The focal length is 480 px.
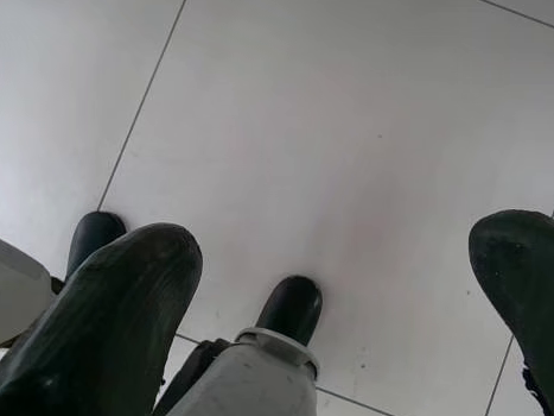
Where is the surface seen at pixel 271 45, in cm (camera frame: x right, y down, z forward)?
(-0.7, -21.8, 63.6)

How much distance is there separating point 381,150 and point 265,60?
0.197 metres

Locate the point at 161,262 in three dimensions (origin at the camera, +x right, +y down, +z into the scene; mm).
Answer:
(-19, 9, 82)

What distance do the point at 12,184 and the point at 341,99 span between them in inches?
17.39

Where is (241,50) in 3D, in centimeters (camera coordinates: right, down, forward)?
(-4.7, -21.2, 63.7)

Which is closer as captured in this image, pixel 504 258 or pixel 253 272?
pixel 504 258

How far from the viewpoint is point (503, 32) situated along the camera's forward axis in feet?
2.085

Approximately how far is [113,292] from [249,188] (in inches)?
21.83

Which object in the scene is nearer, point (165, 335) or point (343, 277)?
point (165, 335)

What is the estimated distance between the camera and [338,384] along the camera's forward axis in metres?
0.615

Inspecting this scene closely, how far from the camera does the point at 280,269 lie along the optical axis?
617mm

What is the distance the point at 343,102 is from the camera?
0.630 m

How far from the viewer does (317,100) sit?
0.630 m

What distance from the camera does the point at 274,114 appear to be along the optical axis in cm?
62.9

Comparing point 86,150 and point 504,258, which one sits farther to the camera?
point 86,150

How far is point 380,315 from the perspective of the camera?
0.617 meters

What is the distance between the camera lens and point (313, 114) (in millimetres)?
629

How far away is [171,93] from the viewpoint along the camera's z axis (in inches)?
25.02

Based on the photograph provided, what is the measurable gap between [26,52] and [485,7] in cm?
62.8

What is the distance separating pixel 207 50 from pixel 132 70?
10.3 centimetres

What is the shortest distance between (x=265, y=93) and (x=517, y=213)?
0.566 meters
